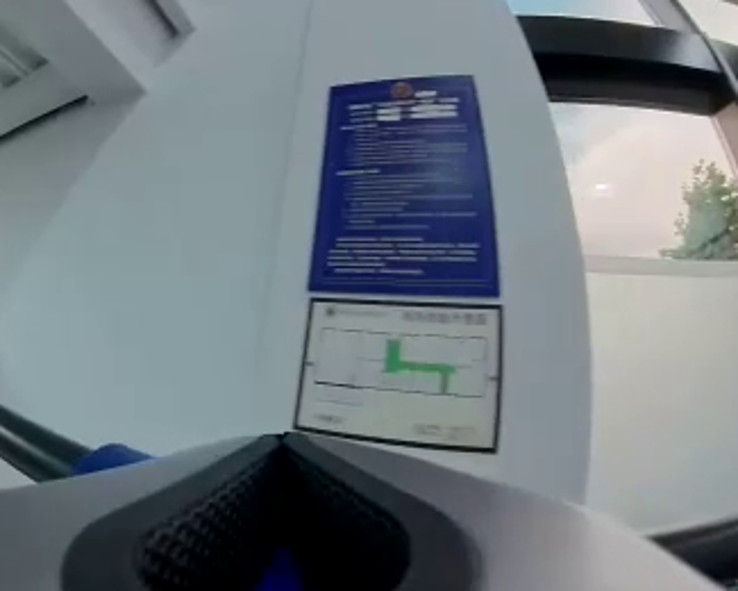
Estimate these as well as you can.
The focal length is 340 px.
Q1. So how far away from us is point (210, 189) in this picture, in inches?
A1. 25.7 in

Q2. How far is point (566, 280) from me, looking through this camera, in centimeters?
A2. 51.5 cm

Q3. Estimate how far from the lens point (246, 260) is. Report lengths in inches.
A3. 23.5 in

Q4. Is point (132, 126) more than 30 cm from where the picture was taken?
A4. Yep

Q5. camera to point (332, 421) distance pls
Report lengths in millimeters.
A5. 497 mm

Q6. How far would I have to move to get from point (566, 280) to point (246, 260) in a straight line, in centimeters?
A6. 53.6 cm

